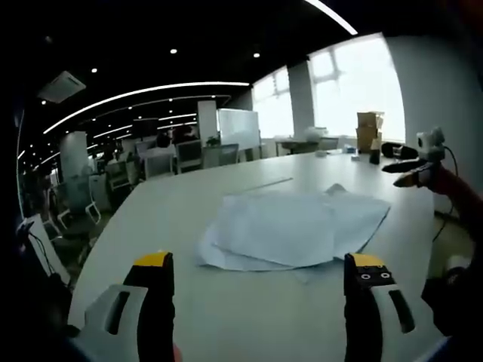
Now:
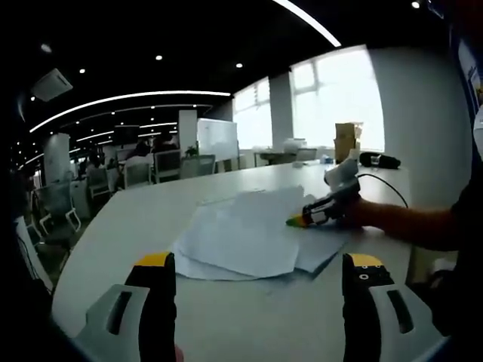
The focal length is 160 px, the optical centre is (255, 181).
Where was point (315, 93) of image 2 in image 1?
[334, 82]
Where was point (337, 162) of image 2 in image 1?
[360, 152]
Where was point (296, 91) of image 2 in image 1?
[315, 80]
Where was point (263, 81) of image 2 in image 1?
[282, 70]
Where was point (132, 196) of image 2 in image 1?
[154, 188]
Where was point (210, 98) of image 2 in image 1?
[228, 88]
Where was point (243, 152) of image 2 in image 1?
[264, 141]
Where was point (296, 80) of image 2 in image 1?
[315, 68]
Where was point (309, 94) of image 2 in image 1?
[329, 83]
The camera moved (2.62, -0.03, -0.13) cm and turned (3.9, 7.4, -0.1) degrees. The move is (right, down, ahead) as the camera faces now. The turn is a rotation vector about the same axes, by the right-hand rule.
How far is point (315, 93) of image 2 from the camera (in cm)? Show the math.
Match in image 1: (334, 82)
Lens distortion: too large to triangulate
Depth ≈ 246.5 cm
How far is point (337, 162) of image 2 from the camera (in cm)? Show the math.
Match in image 1: (360, 152)
Lens distortion: too large to triangulate
Depth ≈ 158.6 cm
